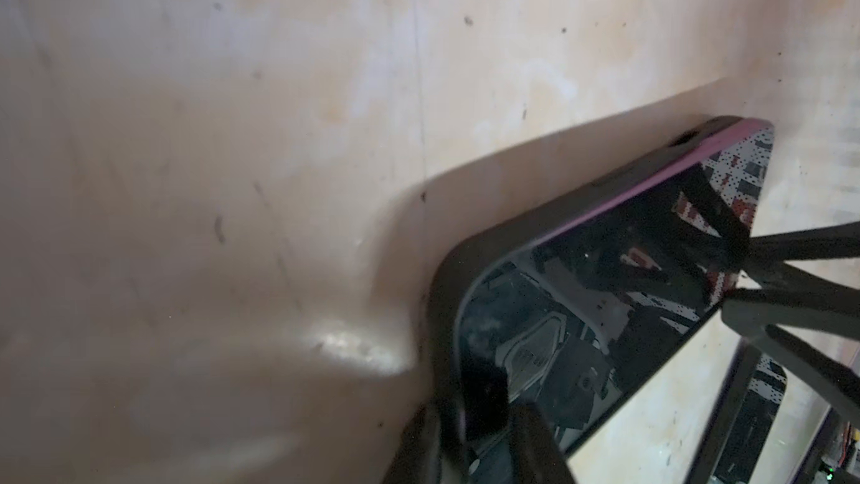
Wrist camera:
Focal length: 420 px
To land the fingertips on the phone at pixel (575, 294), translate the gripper 1.0 inches to the right, 0.8 inches up and 0.8 inches forward.
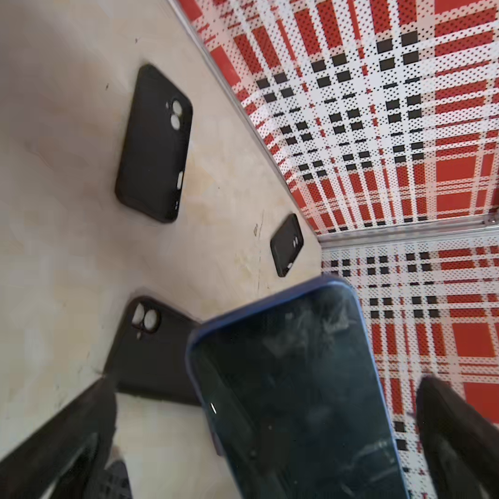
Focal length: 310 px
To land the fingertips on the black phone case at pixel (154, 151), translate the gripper 4.5 inches to the left, 0.0 inches up and 10.3 inches forward.
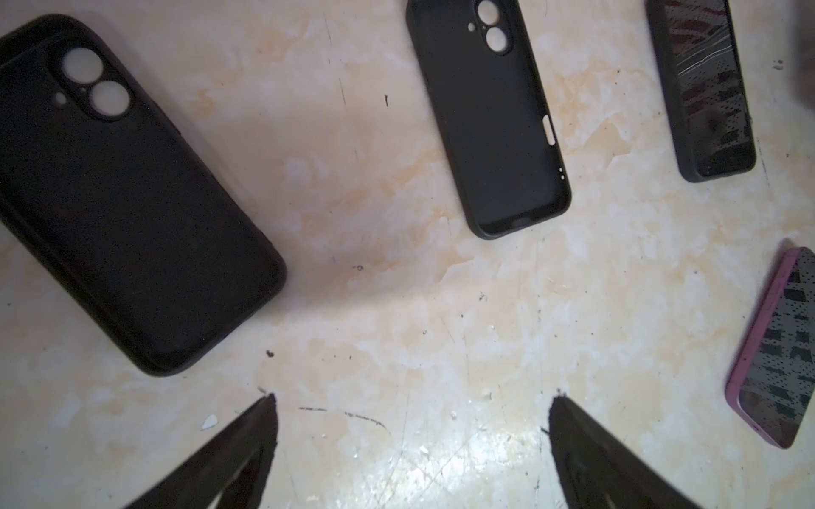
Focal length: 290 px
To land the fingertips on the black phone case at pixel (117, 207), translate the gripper 5.4 inches to the left, 1.8 inches up and 2.7 inches forward.
